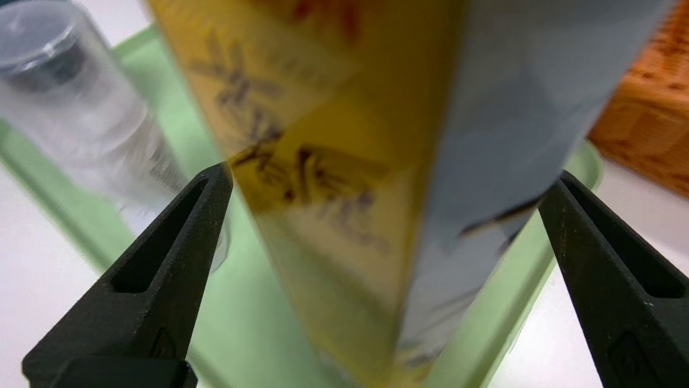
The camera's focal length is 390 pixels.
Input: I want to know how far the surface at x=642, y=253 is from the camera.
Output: 8.7 cm
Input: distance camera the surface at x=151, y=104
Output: 31.8 cm
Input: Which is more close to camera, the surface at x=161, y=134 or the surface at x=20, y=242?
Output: the surface at x=161, y=134
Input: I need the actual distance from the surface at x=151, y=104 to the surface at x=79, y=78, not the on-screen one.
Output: 21.9 cm
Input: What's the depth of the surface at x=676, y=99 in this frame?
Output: 19.3 cm
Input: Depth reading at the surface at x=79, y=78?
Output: 11.7 cm
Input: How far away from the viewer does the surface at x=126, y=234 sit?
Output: 24.9 cm
